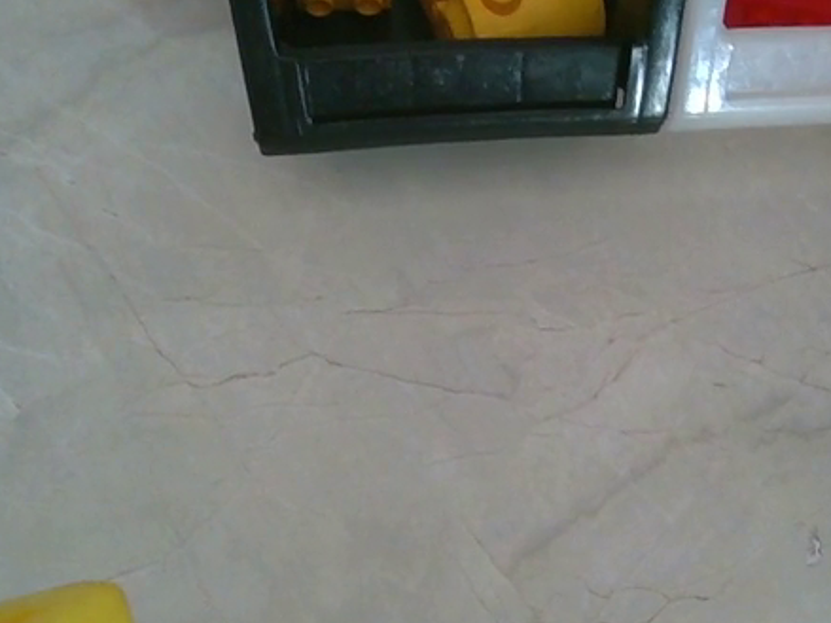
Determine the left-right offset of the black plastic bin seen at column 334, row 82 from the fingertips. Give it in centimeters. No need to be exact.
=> left by 5 centimeters
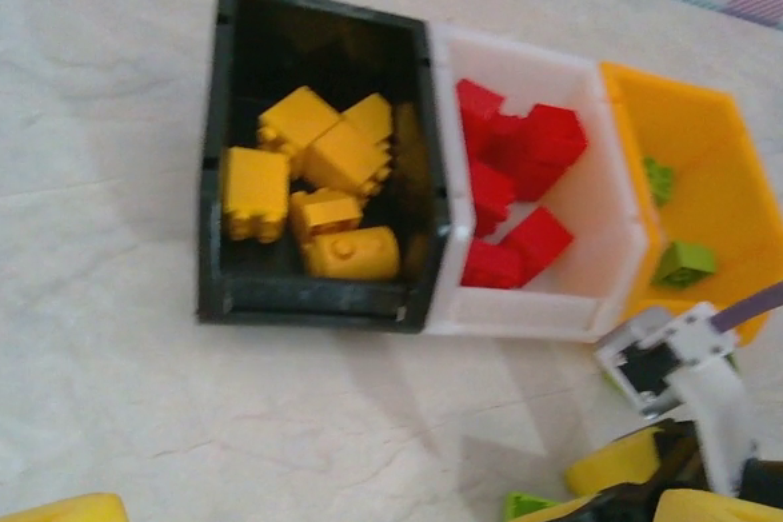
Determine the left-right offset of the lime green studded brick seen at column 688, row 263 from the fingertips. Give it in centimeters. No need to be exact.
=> right by 21 centimeters
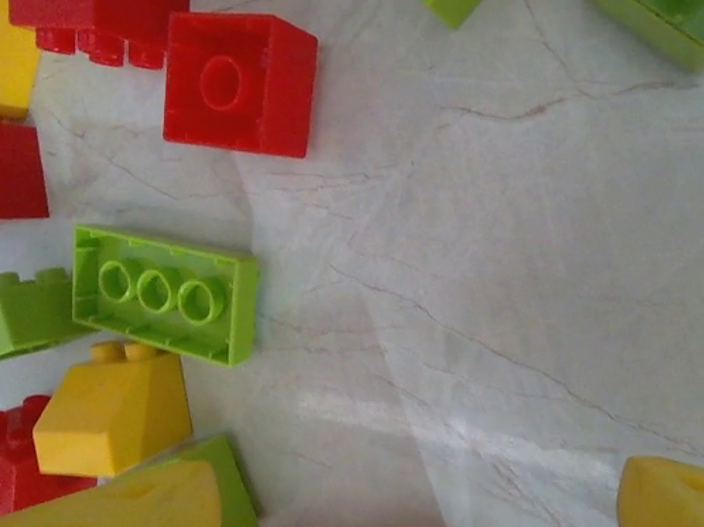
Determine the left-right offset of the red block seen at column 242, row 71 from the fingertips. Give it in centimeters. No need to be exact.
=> left by 4 centimeters
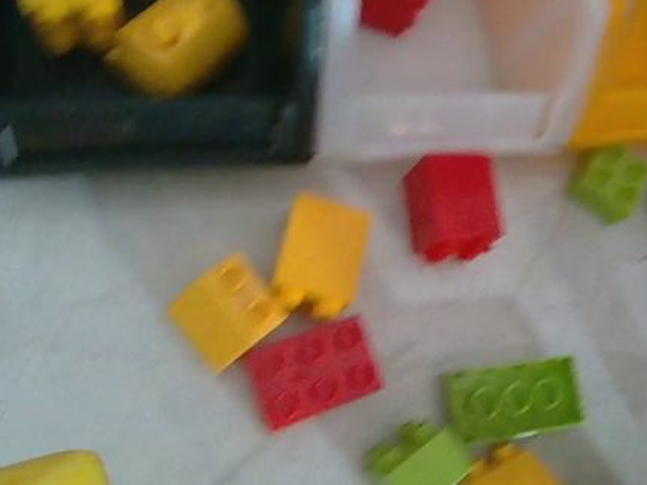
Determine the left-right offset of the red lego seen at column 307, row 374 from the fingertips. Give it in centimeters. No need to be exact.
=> left by 4 centimeters
